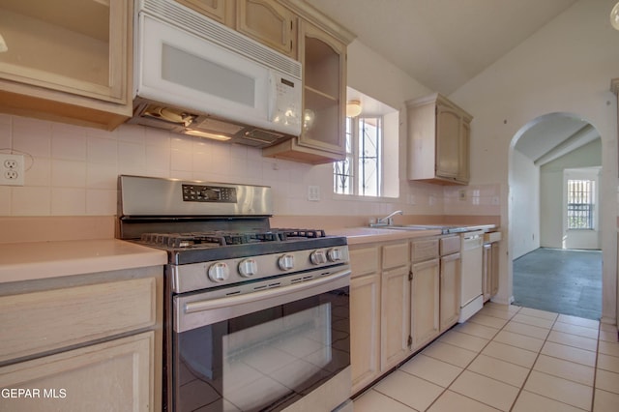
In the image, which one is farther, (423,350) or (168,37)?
(423,350)

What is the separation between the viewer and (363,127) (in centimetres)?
309

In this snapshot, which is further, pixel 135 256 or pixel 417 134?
pixel 417 134

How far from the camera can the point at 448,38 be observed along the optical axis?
296cm

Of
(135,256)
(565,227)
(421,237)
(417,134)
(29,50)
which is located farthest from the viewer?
(565,227)

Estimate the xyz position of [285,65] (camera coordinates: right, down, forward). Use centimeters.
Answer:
(-12, -74, 160)

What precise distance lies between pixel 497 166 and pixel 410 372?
2.67 meters

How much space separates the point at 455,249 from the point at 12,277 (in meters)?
2.48

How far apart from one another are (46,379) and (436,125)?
3241 mm

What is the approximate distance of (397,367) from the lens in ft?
6.46

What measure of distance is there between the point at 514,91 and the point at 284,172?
303cm

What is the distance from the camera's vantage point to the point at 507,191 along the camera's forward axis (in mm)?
3447

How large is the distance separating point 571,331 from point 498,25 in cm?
290

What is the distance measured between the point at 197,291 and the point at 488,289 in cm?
320

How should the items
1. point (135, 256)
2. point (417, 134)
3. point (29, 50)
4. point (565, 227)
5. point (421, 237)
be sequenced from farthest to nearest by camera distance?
point (565, 227)
point (417, 134)
point (421, 237)
point (29, 50)
point (135, 256)

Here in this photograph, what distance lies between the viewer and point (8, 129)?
1.14m

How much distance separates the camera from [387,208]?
2.92 m

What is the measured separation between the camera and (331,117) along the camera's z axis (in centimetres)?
201

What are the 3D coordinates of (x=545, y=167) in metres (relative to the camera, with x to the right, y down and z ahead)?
(6.60, -1.07, 8.57)

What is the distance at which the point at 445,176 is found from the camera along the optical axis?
10.4 ft

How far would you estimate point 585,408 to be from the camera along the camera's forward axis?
1585mm

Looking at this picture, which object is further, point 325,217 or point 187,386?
point 325,217

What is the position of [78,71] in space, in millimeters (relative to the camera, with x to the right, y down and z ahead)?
(-855, -500, 1138)
